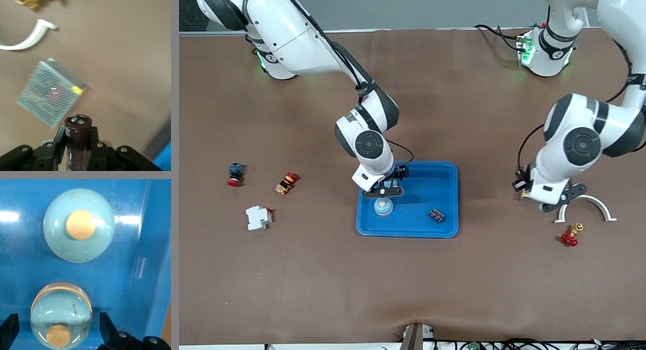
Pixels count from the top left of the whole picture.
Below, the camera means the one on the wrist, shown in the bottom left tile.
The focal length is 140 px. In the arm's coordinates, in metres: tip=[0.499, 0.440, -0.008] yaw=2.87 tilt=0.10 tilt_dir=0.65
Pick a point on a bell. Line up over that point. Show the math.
Bell: pixel (78, 225)
Going straight down, the gripper lands at: (59, 315)
Error right in the picture ~ 0.022 m
Error up in the picture ~ 0.099 m
Picture right, in the arm's axes = (cos(yaw), sin(yaw)) = (cos(2.87), sin(2.87)) = (-0.963, 0.268)
Picture up, in the arm's axes = (-sin(yaw), cos(yaw)) = (-0.268, -0.963)
Move = error right * picture right + error up * picture up = 0.022 * (-0.963, 0.268) + 0.099 * (-0.268, -0.963) = (-0.048, -0.089) m
Goal = tip + move = (0.499, 0.440) + (-0.048, -0.089) = (0.451, 0.351) m
Length of the move = sqrt((-0.048)**2 + (-0.089)**2) = 0.101 m
Lined up to begin with (within 0.02 m)? 0.101 >= 0.02, so no
